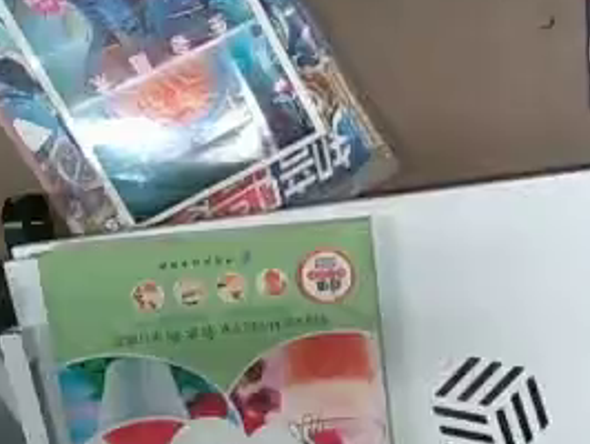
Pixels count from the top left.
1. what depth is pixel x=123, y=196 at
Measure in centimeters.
approximately 56.9 cm
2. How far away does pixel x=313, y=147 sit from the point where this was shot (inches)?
approximately 22.6 in
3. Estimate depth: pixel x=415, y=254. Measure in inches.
approximately 18.3 in
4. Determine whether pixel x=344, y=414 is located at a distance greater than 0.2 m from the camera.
yes
